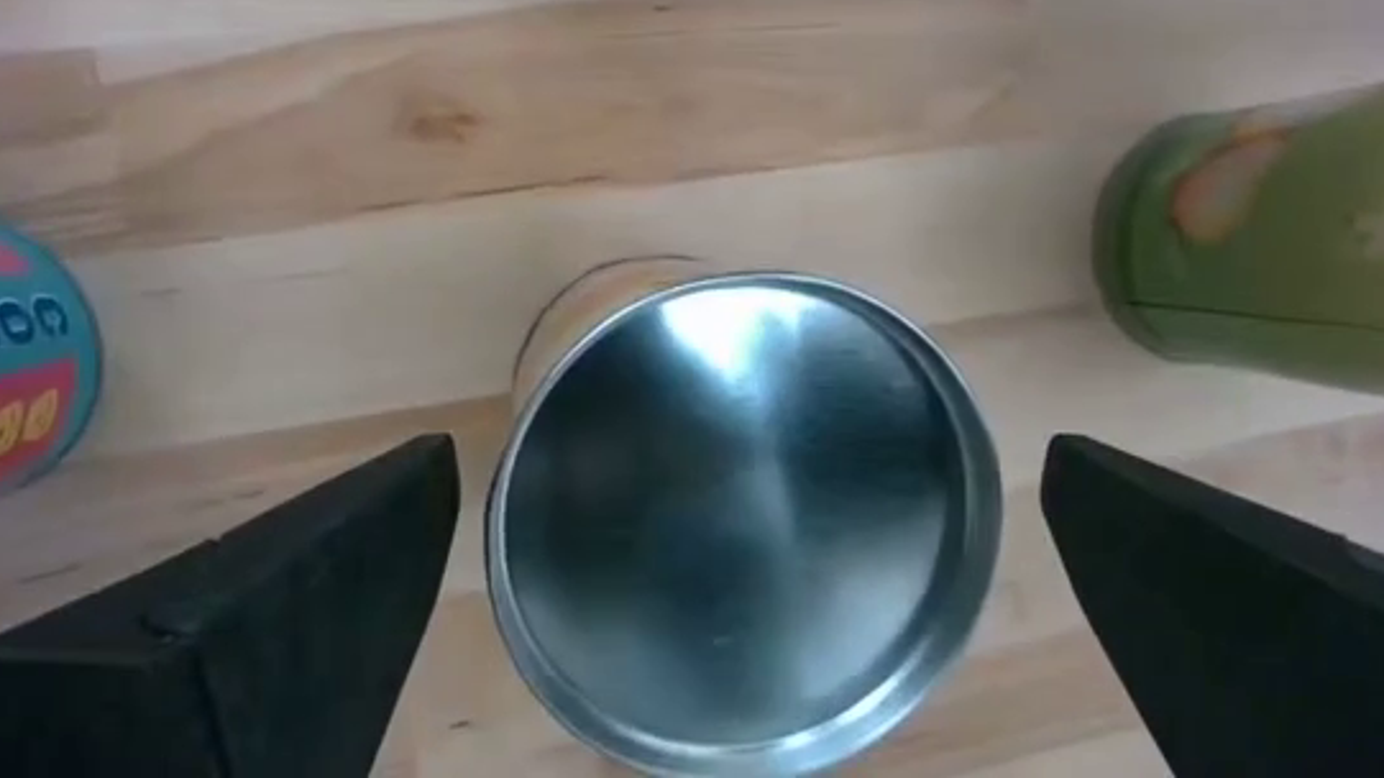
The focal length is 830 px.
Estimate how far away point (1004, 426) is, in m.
0.222
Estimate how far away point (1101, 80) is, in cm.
21.5
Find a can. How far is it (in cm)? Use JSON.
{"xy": [743, 510], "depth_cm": 11.0}
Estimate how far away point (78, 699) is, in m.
0.048
